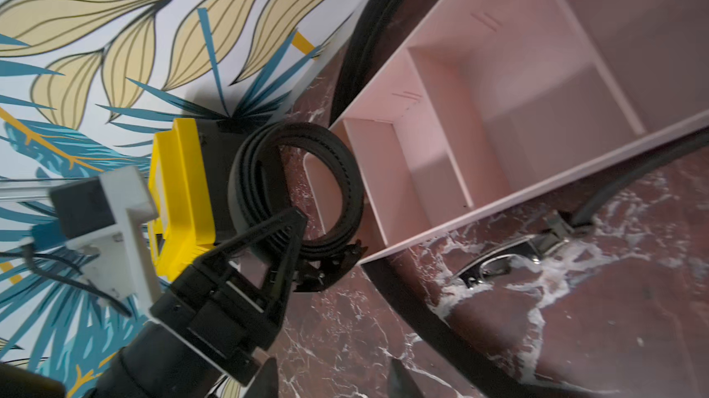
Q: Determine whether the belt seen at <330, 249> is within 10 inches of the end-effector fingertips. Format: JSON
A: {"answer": true}
